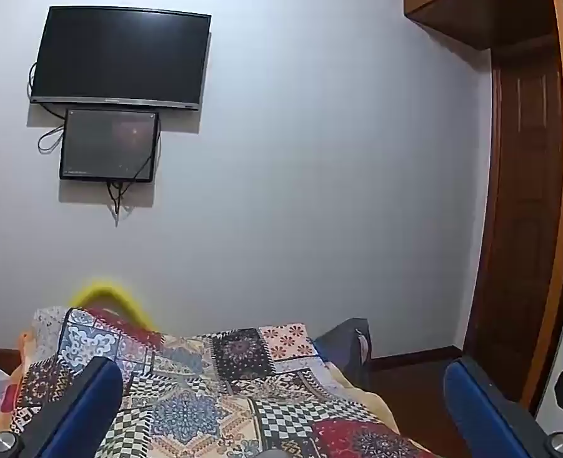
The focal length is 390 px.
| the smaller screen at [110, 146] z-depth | 140.3 cm |
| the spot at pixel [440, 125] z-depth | 202.3 cm |
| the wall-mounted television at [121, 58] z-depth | 137.0 cm |
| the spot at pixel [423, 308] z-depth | 213.6 cm |
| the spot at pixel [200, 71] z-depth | 149.4 cm |
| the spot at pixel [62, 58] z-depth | 128.1 cm |
